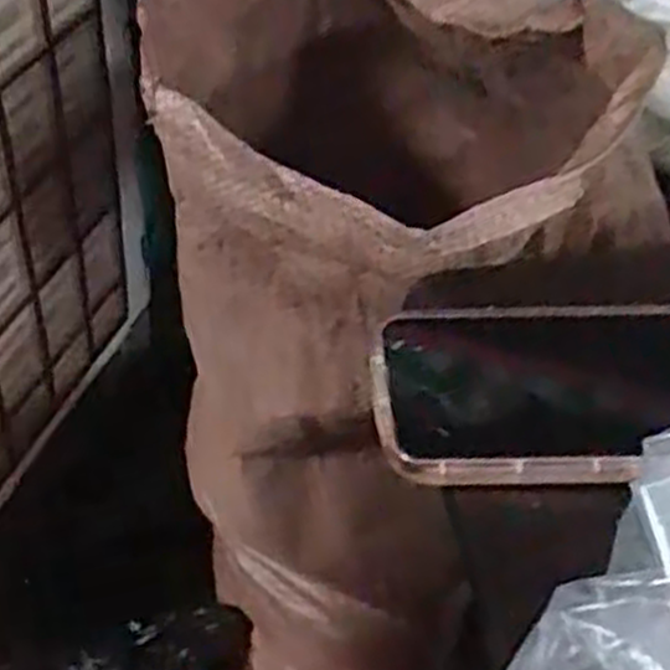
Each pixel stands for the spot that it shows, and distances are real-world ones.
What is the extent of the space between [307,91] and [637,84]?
0.403 m

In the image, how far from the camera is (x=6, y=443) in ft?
2.590

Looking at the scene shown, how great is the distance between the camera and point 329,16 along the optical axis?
76.0cm

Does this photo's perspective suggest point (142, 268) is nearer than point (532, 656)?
No

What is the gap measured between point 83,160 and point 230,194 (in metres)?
0.343

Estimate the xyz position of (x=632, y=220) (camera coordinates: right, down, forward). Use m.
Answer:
(0.152, -0.060, 0.525)

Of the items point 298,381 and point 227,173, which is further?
point 298,381

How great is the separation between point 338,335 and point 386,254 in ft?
0.254

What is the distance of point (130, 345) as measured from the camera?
1050mm

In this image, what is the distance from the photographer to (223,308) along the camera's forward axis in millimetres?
559

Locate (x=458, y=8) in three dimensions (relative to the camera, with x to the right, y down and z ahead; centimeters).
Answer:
(7.9, -21.2, 64.3)

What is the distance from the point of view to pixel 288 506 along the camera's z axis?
68.8cm

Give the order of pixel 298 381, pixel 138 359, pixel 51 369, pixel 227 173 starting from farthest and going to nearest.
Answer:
pixel 138 359
pixel 51 369
pixel 298 381
pixel 227 173

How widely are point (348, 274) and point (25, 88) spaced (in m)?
0.322

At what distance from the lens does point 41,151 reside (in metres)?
0.712

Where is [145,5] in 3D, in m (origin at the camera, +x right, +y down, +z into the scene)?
(-0.103, -0.180, 0.529)

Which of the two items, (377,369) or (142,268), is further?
(142,268)

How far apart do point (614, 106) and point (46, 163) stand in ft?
1.425

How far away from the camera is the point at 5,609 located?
45.01 inches

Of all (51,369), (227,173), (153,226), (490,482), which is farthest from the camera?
(153,226)

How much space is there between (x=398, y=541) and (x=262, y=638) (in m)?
0.228

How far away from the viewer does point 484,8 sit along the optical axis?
63.8 centimetres

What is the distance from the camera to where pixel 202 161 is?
474 millimetres
